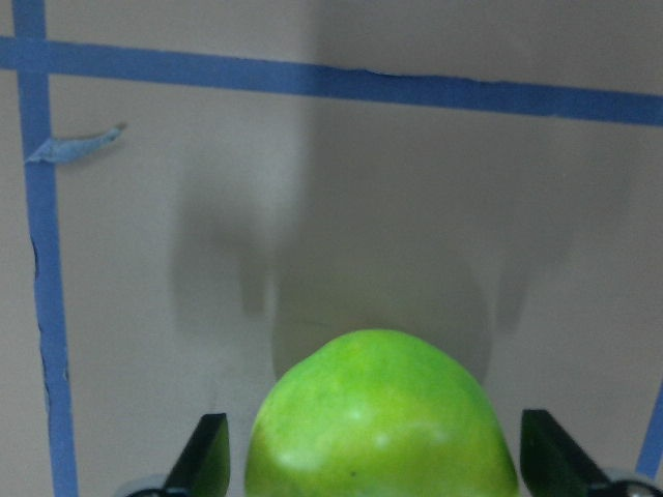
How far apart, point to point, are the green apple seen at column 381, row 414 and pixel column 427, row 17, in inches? 4.8in
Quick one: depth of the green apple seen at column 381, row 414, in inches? 5.7in
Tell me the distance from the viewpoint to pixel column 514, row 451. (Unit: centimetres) 19.7cm
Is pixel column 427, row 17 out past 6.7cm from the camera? yes
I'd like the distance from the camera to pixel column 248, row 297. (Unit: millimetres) 174mm
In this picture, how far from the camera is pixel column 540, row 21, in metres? 0.150m
